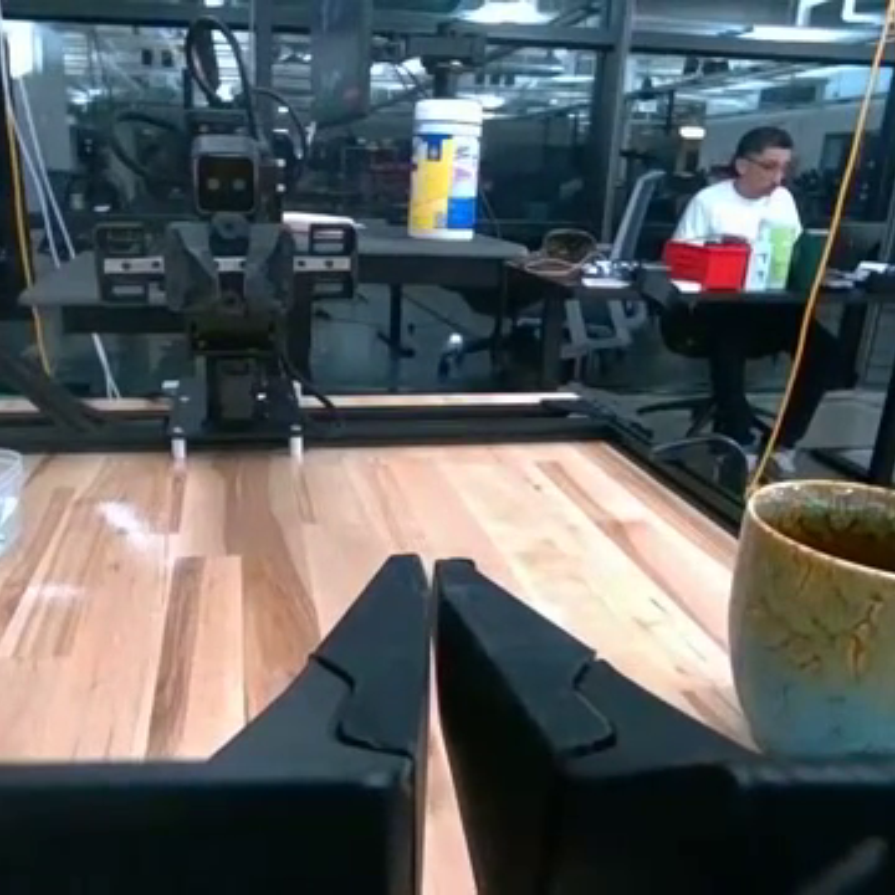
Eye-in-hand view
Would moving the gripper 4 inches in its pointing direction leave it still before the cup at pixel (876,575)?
Yes.
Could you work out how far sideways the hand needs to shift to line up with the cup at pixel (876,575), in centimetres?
Right by 18.1 centimetres.
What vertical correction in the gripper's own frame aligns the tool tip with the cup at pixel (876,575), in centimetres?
Down by 9.1 centimetres.
